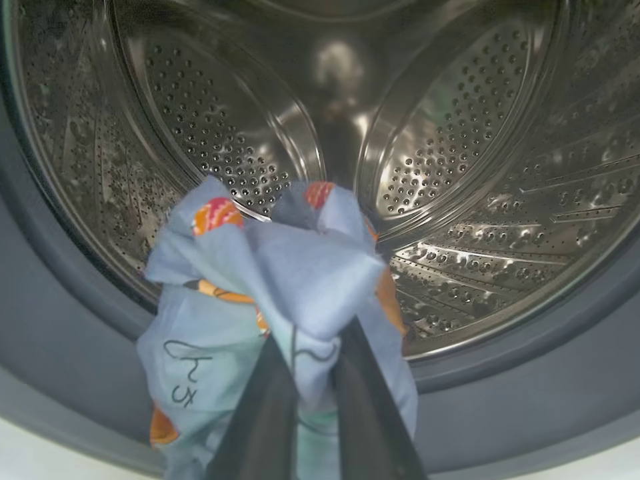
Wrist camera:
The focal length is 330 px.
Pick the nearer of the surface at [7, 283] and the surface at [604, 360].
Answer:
The surface at [7, 283]
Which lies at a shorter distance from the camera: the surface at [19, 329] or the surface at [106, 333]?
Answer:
The surface at [19, 329]
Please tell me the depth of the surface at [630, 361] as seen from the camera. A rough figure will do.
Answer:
14 centimeters
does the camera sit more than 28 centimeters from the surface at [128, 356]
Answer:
No
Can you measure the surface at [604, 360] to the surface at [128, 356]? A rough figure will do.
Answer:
24 centimeters
